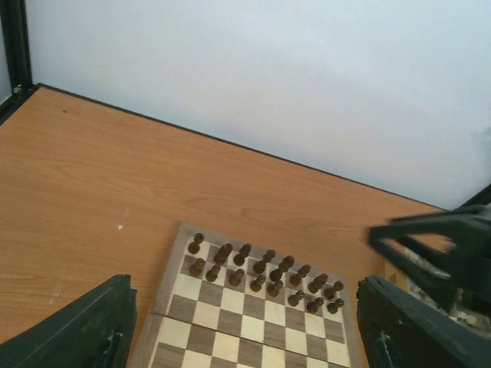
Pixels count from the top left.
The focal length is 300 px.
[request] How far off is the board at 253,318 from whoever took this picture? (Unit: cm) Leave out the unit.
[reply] 38.5
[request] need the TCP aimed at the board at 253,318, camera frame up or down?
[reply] down
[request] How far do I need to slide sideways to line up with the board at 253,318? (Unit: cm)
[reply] right by 1.0
